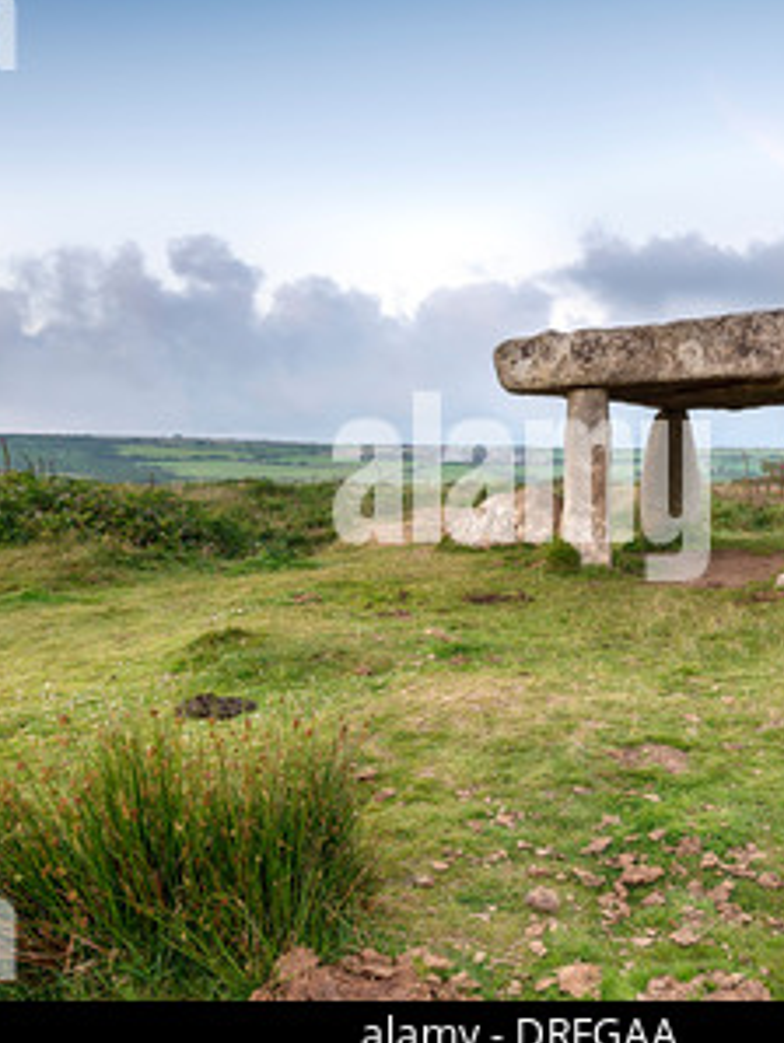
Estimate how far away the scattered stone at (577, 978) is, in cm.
302.3
